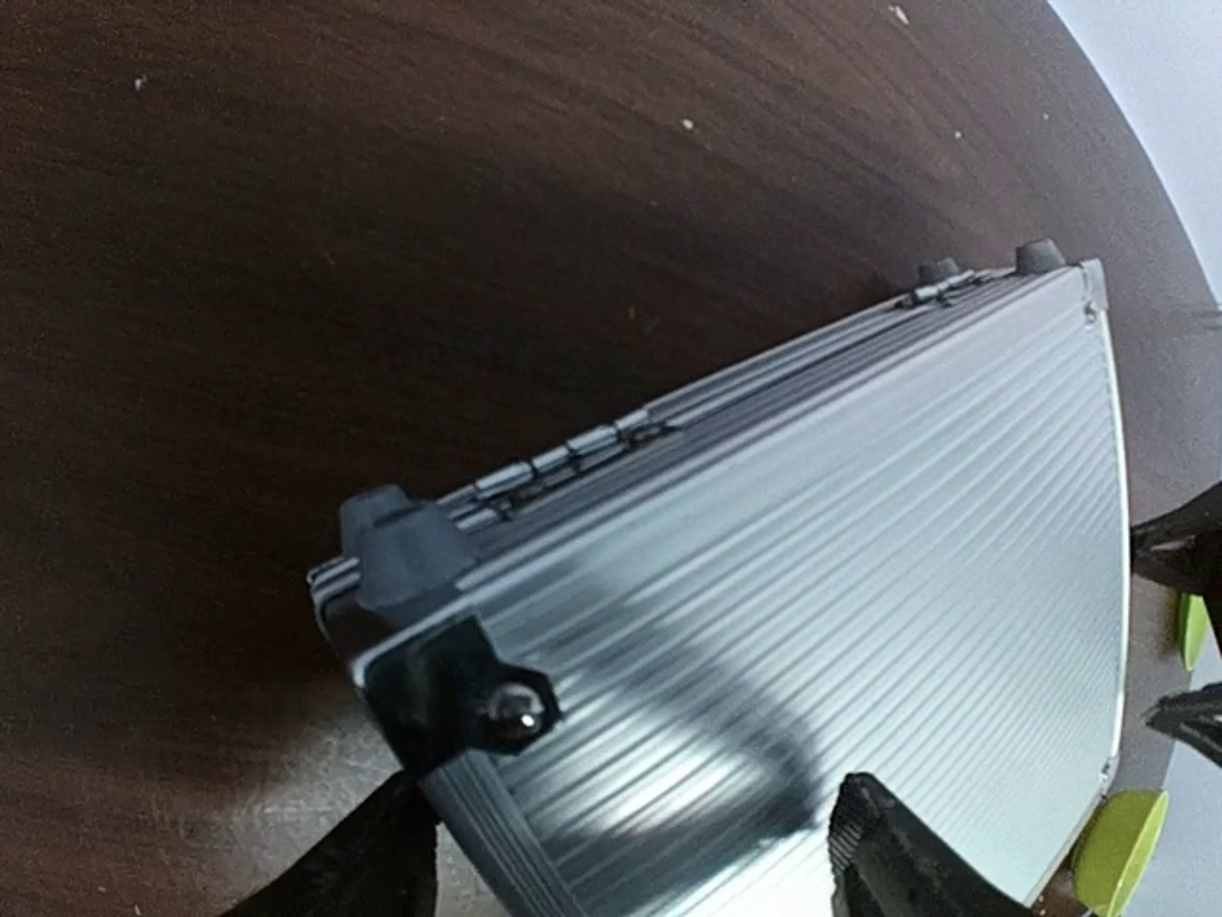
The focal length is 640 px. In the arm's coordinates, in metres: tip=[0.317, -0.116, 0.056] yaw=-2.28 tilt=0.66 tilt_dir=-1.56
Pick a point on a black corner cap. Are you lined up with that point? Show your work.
Black corner cap: at (449, 688)
Spot straight below the gripper: (634, 811)
Gap right in the image ≈ -0.033 m
Gap up in the image ≈ 0.032 m
Image right, in the arm's axes = (cos(yaw), sin(yaw)) = (cos(-2.28), sin(-2.28)) = (-0.651, -0.759)
Image up, in the arm's axes = (-sin(yaw), cos(yaw)) = (0.759, -0.651)
Move = gap right × image right + gap up × image up = -0.033 × (-0.651, -0.759) + 0.032 × (0.759, -0.651) = (0.046, 0.004) m
Goal = tip + move = (0.317, -0.116) + (0.046, 0.004) = (0.363, -0.112) m
Length of the move = √(0.046² + 0.004²) = 0.046 m
Lined up (within 0.02 m)? 0.046 ≥ 0.02, so no
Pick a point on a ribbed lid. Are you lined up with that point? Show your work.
Ribbed lid: at (821, 554)
Spot straight below the gripper: (634, 811)
Gap right in the image ≈ 0.020 m
Gap up in the image ≈ 0.042 m
Image right, in the arm's axes = (cos(yaw), sin(yaw)) = (cos(-2.28), sin(-2.28)) = (-0.651, -0.759)
Image up, in the arm's axes = (-sin(yaw), cos(yaw)) = (0.759, -0.651)
Move = gap right × image right + gap up × image up = 0.020 × (-0.651, -0.759) + 0.042 × (0.759, -0.651) = (0.019, -0.043) m
Goal = tip + move = (0.317, -0.116) + (0.019, -0.043) = (0.336, -0.159) m
Length of the move = √(0.019² + (-0.043)²) = 0.047 m
Lined up (within 0.02 m)? 0.047 ≥ 0.02, so no
